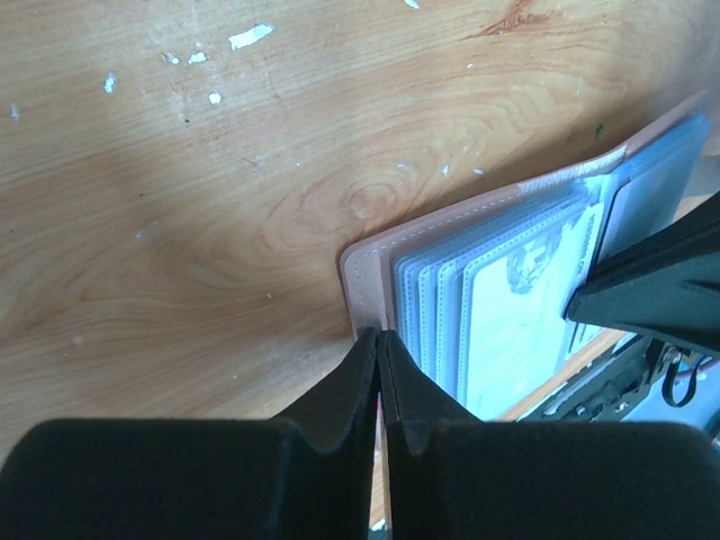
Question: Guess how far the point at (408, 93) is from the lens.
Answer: About 4.7 inches from the camera.

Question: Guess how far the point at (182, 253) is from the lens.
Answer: About 4.2 inches from the camera.

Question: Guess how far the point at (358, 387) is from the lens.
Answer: About 3.8 inches from the camera.

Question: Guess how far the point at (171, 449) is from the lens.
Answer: About 1.3 inches from the camera.

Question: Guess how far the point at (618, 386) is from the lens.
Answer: About 13.1 inches from the camera.

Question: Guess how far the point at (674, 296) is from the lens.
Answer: About 6.4 inches from the camera.

